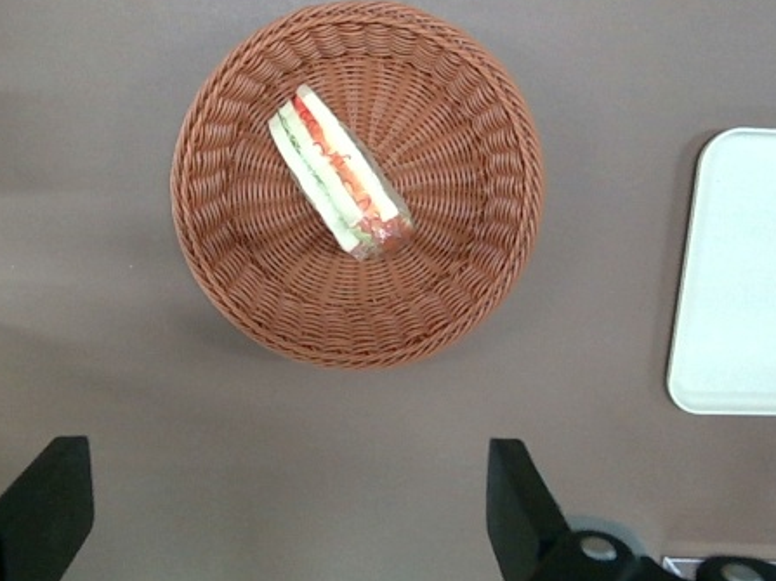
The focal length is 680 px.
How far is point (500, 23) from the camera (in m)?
0.56
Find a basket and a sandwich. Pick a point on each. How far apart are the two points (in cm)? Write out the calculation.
Basket: at (460, 259), depth ≈ 58.1 cm
Sandwich: at (337, 172), depth ≈ 48.3 cm
Difference across the image ≈ 12.4 cm
Depth difference = 58.1 - 48.3 = 9.8 cm
Distance = sqrt(difference across the image^2 + depth difference^2) = sqrt(12.4^2 + 9.8^2) = 15.8 cm
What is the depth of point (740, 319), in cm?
61.5
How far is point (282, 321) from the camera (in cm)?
56.6
